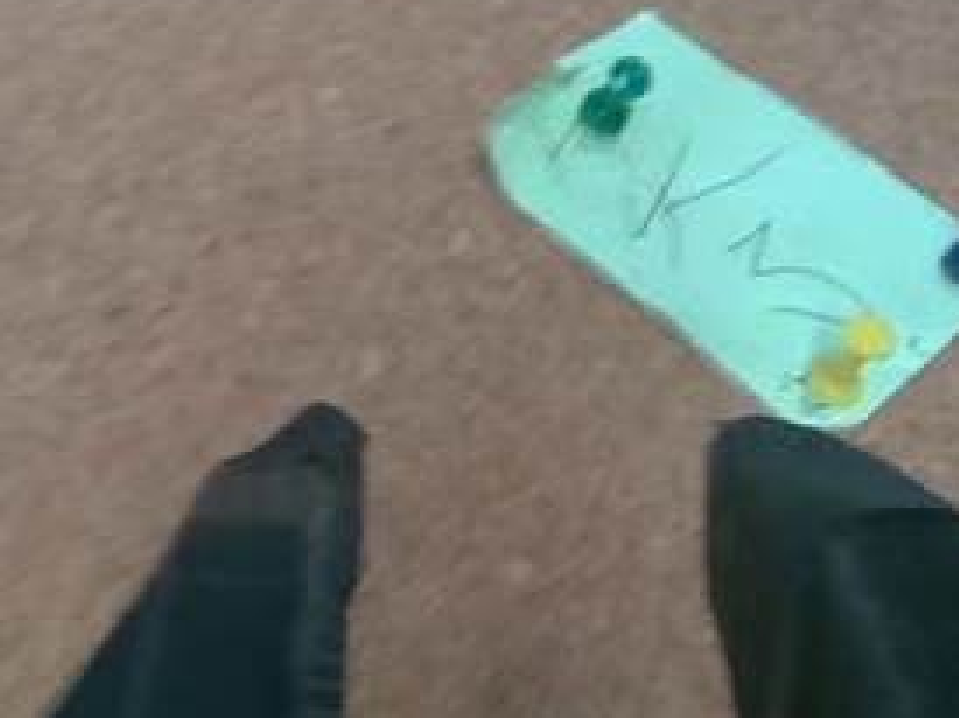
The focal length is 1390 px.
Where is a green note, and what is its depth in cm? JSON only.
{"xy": [757, 232], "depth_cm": 20.5}
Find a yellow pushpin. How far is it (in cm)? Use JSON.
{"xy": [834, 376], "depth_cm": 18.7}
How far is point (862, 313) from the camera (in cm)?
18.4
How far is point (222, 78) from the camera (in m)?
0.218
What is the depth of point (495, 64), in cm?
22.4
